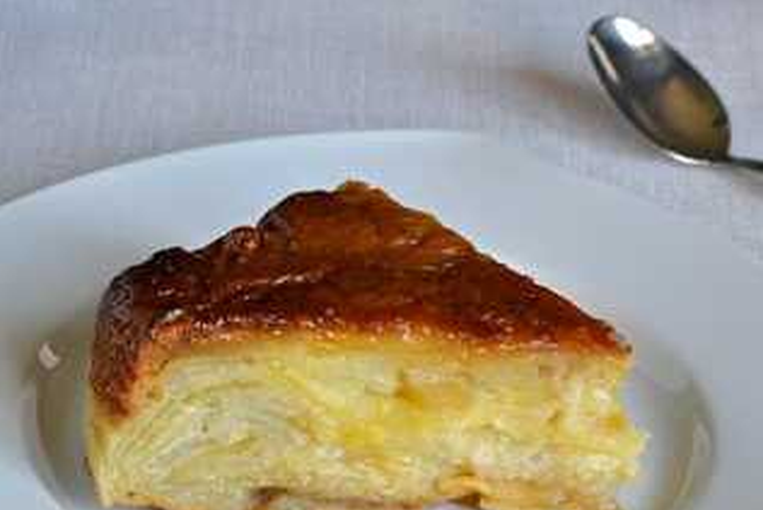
the slice of cake at column 353, row 378 distance from lens: 67.5 centimeters
point column 476, row 358 camera depth: 67.3 centimeters
lens-to-point column 389, row 508 distance: 67.9 centimeters
farther one between point column 170, row 39 and point column 310, row 443: point column 170, row 39
